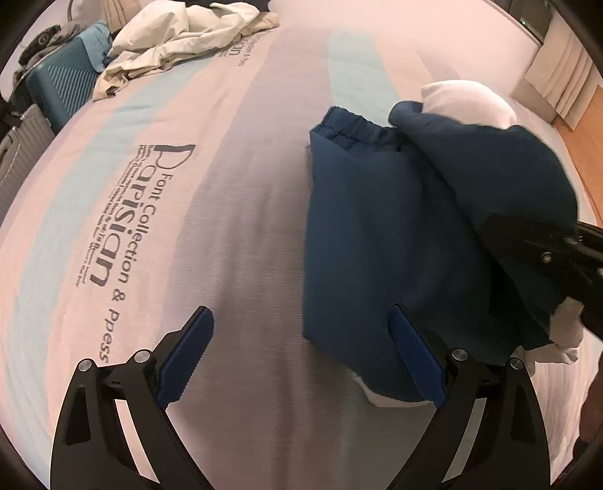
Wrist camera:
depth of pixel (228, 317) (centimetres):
16.2
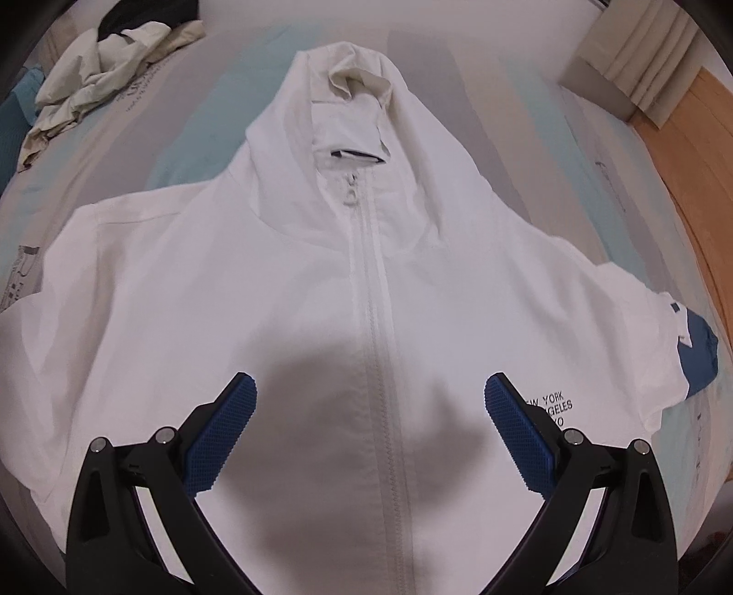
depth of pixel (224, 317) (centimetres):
16.9
